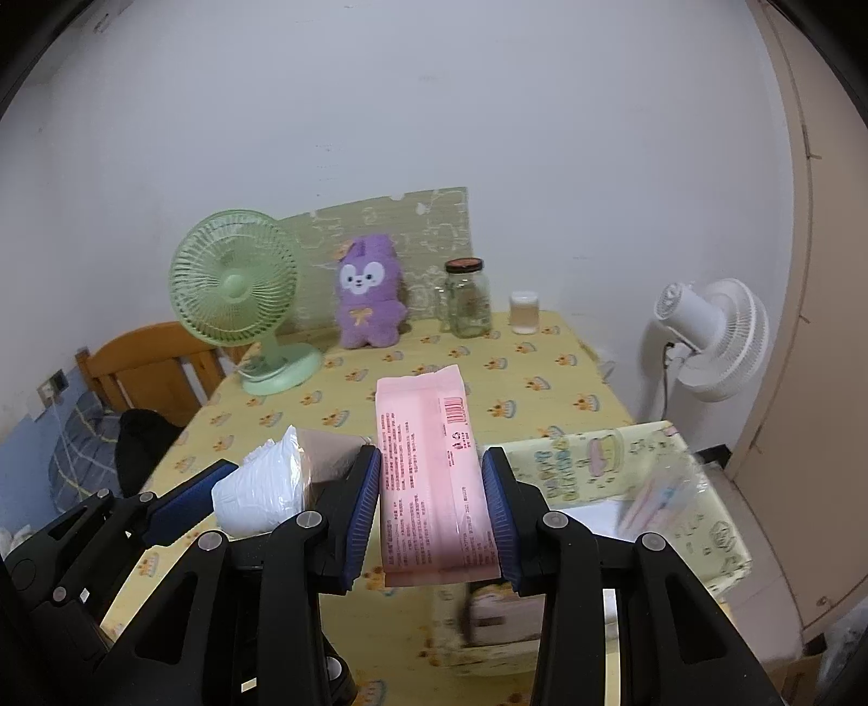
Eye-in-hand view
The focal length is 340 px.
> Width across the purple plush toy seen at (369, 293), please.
12.6 centimetres wide.
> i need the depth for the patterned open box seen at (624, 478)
Around 24.6 centimetres.
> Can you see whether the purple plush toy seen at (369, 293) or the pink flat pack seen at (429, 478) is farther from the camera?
The purple plush toy is deeper.
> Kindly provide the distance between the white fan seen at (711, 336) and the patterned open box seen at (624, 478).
About 51.6 centimetres, straight-line.
